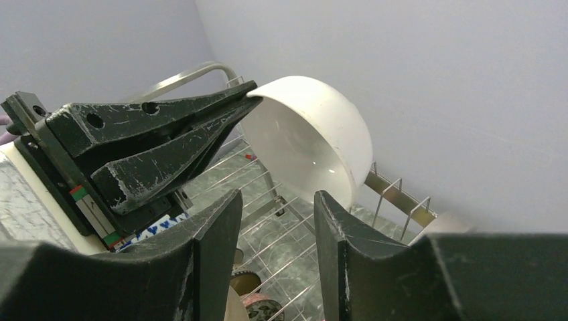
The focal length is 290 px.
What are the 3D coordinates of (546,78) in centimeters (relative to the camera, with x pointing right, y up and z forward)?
(29.5, 9.2, 32.9)

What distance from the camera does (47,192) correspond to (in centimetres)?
12.2

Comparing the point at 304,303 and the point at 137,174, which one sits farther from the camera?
the point at 304,303

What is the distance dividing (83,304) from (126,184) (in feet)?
0.32

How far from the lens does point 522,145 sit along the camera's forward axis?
38.8 centimetres

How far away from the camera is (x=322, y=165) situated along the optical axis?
9.60 inches

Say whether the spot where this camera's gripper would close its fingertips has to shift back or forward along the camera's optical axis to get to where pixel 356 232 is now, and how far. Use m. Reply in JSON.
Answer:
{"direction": "back", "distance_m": 0.062}

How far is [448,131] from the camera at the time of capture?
45.1 cm

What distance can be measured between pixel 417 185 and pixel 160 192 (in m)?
0.51

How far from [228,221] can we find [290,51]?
0.54 m

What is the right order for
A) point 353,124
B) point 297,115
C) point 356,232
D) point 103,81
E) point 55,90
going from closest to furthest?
point 356,232 → point 353,124 → point 297,115 → point 55,90 → point 103,81

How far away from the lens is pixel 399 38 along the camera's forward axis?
41.7 centimetres

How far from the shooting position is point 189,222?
9.8 centimetres

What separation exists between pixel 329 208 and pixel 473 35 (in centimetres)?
36.3

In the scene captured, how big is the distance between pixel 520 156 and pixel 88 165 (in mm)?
490

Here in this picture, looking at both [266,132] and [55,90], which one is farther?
[55,90]

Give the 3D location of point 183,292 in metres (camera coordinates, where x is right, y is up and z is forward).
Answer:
(-0.023, -0.029, 0.064)

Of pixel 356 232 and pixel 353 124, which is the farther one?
pixel 353 124

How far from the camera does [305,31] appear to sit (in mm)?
528

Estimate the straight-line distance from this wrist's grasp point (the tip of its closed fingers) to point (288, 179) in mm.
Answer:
107

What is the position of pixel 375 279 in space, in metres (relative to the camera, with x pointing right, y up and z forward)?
(0.014, -0.020, 0.048)

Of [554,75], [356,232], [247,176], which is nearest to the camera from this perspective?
[356,232]

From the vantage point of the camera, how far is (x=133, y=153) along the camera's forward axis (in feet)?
0.48

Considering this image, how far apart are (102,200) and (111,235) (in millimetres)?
16

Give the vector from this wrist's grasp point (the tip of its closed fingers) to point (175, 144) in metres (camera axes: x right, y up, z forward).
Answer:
(-0.056, 0.027, 0.008)

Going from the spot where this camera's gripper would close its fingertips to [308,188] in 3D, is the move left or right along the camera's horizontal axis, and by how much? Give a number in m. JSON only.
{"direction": "right", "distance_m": 0.022}

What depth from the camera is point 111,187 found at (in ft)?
0.41
